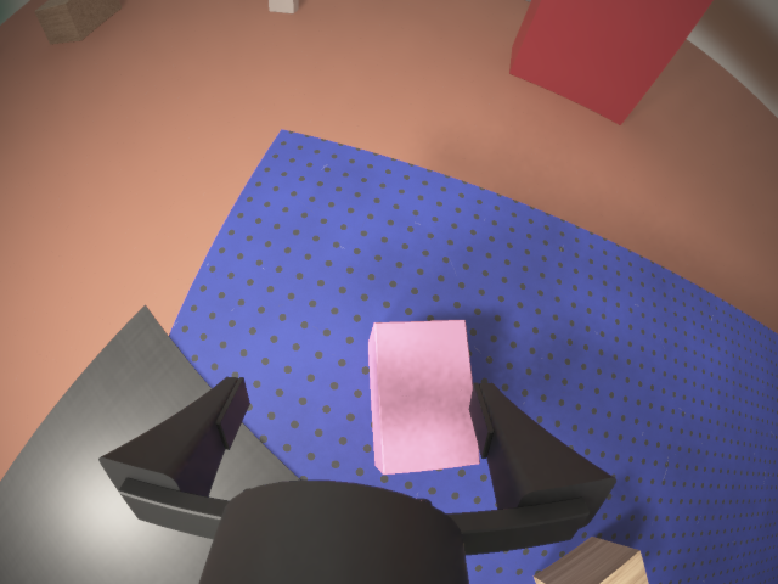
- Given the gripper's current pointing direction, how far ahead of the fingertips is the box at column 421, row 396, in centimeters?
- 4.7 cm.
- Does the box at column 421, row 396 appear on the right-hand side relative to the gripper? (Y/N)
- Y.
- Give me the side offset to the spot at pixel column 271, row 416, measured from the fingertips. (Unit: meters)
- Left: 0.062 m.
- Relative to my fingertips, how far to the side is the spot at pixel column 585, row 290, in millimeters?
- Right: 173 mm.
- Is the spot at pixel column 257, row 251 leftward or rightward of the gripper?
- Left.
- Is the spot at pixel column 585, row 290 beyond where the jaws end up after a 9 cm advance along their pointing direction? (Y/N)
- Y.
